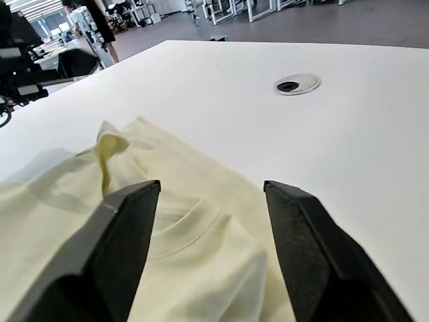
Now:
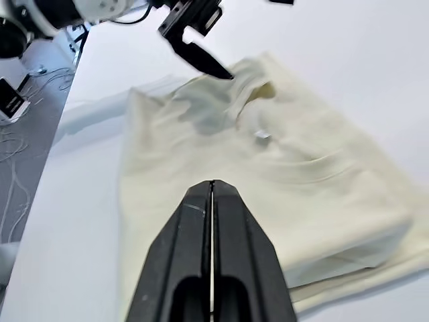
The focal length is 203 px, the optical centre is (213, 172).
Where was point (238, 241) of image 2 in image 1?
out of view
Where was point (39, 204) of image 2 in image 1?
out of view
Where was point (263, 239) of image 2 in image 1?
on the gripper
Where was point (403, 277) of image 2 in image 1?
out of view
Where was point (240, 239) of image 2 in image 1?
out of view
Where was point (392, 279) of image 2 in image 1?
out of view
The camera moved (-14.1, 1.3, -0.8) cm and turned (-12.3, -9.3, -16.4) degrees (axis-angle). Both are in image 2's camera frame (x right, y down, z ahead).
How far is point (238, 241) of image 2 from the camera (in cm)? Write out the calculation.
Match in image 1: out of view, so can't triangulate
Depth ≈ 6.1 cm
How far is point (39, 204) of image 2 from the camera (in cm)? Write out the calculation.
Match in image 1: out of view, so can't triangulate
Depth ≈ 22.8 cm
